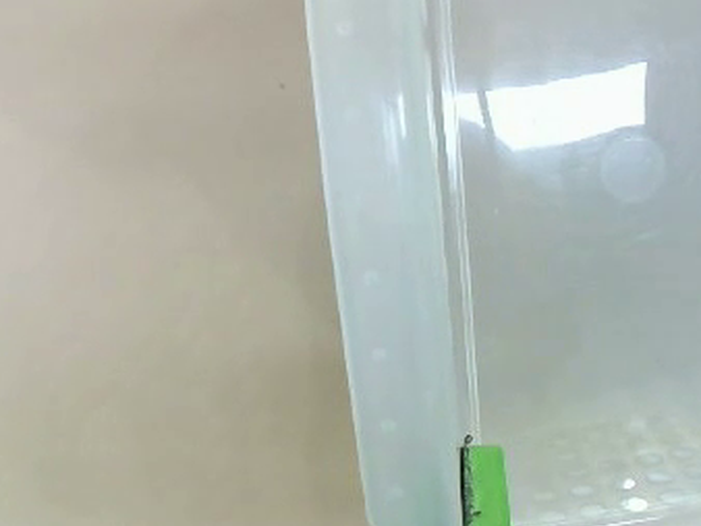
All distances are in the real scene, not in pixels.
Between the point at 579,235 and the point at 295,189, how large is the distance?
76 millimetres

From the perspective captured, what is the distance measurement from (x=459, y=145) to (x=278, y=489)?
0.12 m

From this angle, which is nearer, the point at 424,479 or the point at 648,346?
the point at 424,479

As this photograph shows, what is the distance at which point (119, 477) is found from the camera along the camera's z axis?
0.23 meters

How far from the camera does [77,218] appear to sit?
209 mm

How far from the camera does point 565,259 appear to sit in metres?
0.19

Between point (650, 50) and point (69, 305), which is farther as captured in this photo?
point (69, 305)

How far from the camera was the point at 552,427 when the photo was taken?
207 millimetres

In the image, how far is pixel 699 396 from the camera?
201 mm

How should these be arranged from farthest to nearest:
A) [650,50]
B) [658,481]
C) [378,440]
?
[658,481]
[650,50]
[378,440]

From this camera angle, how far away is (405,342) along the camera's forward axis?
101 millimetres

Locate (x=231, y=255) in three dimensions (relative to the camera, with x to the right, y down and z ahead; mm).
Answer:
(-33, -2, 205)

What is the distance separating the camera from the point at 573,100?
0.18 m

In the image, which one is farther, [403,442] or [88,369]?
[88,369]

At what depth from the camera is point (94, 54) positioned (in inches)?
7.70

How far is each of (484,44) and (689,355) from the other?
0.343ft

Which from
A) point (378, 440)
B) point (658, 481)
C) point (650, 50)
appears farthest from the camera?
point (658, 481)

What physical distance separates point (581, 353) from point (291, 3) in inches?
4.82

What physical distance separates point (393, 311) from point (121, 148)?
12.9 centimetres

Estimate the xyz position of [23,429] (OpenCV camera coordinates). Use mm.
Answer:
(-111, 55, 234)

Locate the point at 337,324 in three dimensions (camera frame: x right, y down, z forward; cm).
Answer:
(-0.4, 1.7, 20.5)

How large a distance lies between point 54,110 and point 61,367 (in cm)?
7.9

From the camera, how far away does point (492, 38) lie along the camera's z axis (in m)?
0.18
